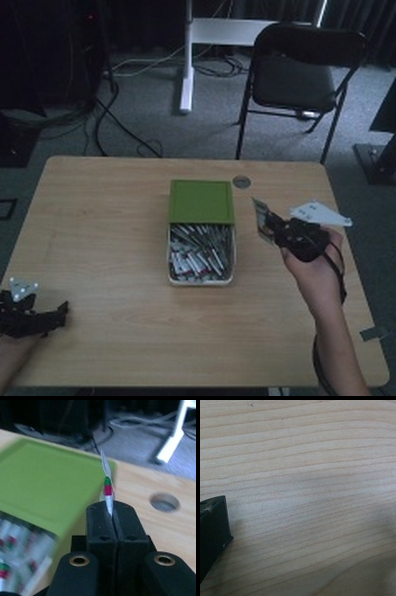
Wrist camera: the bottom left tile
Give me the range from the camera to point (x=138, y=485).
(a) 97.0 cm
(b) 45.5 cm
b
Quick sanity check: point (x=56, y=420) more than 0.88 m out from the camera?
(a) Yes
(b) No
a
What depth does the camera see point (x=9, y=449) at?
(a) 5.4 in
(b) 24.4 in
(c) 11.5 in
c
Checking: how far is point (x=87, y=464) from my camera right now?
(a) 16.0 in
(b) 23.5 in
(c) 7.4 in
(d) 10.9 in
d
